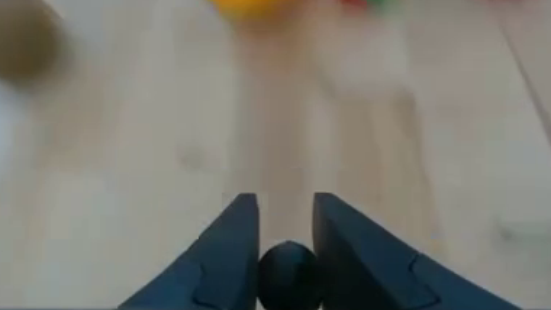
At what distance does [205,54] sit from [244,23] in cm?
3.0

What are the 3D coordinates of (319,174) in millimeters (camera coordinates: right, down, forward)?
(18, 8, 193)

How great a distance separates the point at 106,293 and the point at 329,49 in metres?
0.15

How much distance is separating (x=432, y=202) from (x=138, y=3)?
0.776 feet

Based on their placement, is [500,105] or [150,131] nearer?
[500,105]

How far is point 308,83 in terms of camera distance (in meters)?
0.23

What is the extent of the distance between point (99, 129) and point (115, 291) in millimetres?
95

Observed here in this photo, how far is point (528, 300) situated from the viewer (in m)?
0.15

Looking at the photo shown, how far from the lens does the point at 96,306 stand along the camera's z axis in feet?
0.60

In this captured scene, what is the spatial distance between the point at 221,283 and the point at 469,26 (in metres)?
0.20

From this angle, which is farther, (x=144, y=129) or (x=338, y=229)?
(x=144, y=129)

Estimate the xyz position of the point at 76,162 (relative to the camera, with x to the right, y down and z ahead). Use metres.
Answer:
(-0.101, 0.004, 0.233)

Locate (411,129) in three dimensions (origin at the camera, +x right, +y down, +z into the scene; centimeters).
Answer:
(5.5, -1.1, 19.6)

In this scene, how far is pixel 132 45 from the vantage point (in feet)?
0.93

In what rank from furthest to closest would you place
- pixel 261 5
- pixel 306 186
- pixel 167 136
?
pixel 261 5
pixel 167 136
pixel 306 186

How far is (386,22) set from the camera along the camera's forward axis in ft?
0.78

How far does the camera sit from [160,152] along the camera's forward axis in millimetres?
223

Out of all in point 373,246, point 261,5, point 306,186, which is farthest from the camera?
point 261,5

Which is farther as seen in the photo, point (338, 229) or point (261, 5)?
point (261, 5)

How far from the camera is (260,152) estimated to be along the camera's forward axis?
0.21m

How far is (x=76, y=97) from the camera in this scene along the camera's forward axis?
266mm

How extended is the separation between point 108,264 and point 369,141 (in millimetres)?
119

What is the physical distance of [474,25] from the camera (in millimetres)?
222
